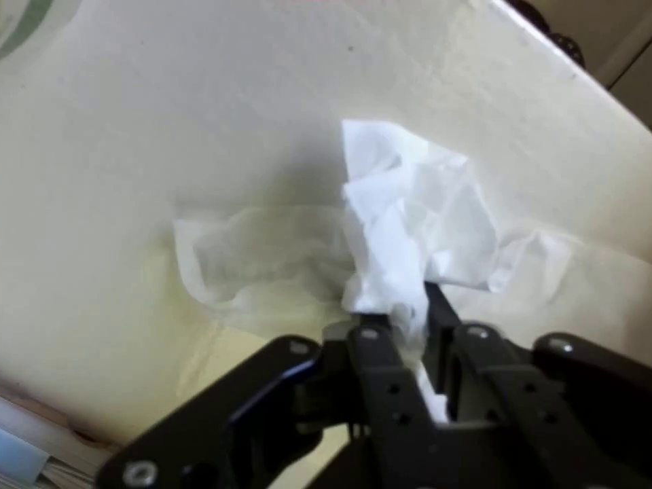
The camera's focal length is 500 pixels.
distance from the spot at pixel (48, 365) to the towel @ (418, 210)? 5.4 inches
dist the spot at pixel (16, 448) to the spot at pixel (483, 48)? Looks like 7.4 inches.
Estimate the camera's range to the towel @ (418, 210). Somewhere near 5.8 inches.
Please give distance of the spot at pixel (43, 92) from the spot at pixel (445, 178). 4.6 inches
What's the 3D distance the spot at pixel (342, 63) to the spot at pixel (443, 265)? 2.6 inches
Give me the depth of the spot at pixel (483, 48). Roughly 5.6 inches.
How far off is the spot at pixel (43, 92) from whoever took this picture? The depth is 5.4 inches.
